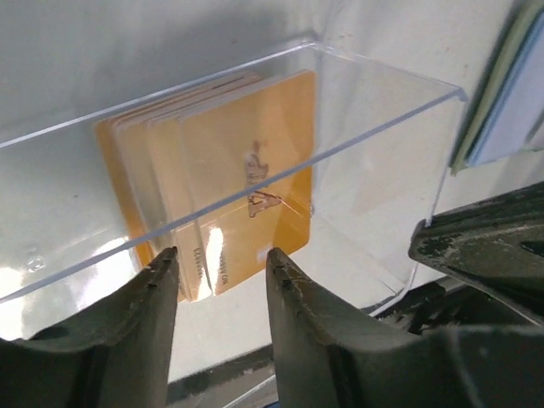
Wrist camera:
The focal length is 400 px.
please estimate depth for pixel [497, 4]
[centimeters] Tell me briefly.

About 21.5 centimeters from the camera.

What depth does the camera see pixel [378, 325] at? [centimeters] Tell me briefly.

The camera is 8.1 centimeters from pixel [378, 325].

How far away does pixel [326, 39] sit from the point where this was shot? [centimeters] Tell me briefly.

Its depth is about 16.1 centimeters.

